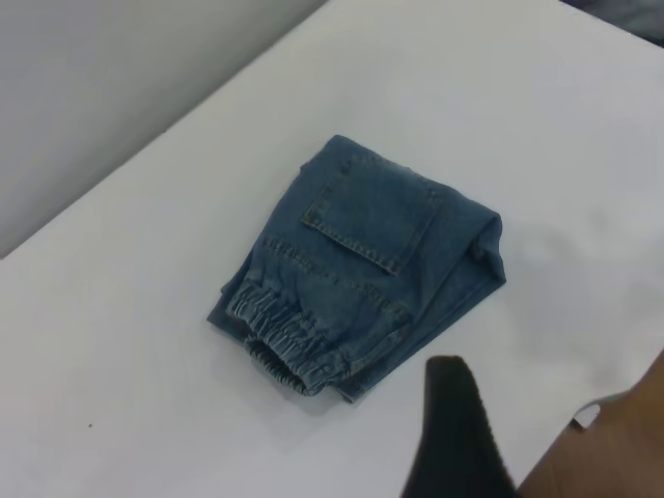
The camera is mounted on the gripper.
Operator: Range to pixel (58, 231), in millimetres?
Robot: That's 643 millimetres.
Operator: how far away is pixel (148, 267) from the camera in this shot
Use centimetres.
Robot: Estimated at 60.2 centimetres.
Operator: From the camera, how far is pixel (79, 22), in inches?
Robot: 22.1 inches from the camera.
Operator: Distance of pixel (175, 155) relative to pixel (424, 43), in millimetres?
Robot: It comes to 301 millimetres.
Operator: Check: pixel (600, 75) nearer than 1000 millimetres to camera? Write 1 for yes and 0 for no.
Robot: 1
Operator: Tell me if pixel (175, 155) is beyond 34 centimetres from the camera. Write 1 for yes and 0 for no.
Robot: 1
